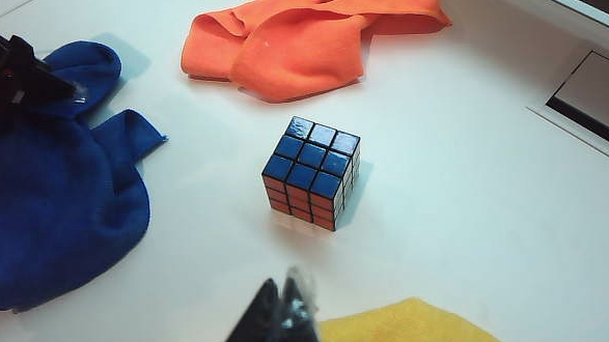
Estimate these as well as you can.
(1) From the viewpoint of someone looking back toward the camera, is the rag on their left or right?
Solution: Right
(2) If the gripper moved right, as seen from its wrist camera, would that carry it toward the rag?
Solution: No
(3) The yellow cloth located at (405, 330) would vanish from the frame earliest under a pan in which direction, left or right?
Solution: Left
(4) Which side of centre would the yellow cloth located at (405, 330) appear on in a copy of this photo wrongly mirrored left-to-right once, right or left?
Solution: Left
